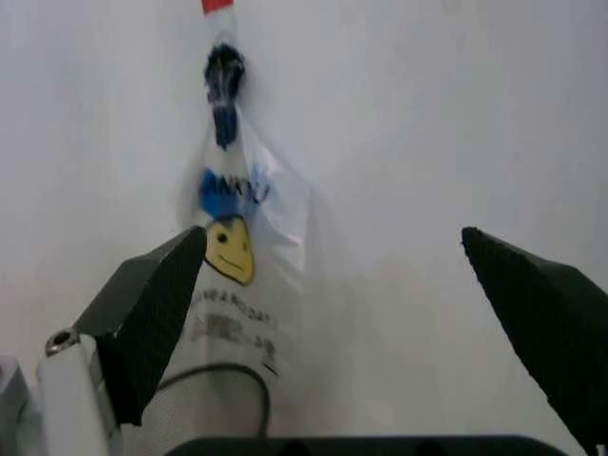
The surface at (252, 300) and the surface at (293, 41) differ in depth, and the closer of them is the surface at (293, 41).
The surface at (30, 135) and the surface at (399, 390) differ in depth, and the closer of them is the surface at (399, 390).
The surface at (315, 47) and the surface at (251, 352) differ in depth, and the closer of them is the surface at (315, 47).
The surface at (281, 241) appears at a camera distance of 19.5 inches.
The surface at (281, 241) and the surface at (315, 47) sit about 8.8 inches from each other.
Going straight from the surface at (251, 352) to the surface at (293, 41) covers 15.2 inches.
